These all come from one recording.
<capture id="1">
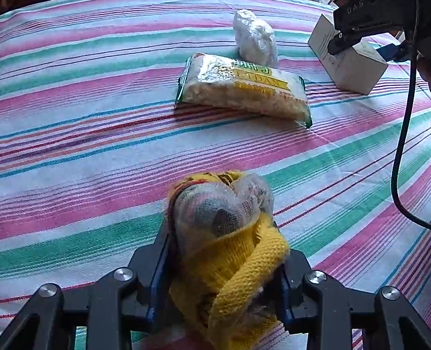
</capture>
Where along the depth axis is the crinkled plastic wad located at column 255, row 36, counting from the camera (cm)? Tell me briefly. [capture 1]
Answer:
Roughly 20.5 cm.
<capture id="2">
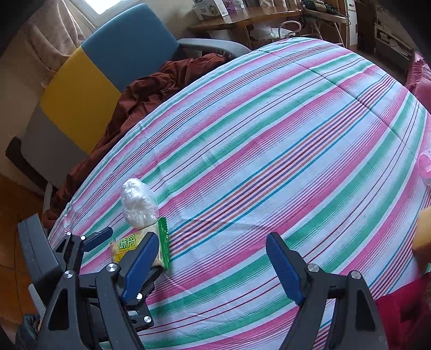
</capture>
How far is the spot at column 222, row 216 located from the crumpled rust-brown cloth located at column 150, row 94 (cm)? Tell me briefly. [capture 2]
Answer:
Estimated: 46.1 cm.
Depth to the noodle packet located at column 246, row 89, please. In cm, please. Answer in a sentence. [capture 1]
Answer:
It's 17.1 cm away.
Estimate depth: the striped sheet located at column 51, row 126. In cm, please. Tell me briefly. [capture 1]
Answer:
13.9 cm from the camera.
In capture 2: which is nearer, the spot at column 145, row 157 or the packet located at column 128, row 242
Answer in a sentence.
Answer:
It's the packet located at column 128, row 242.
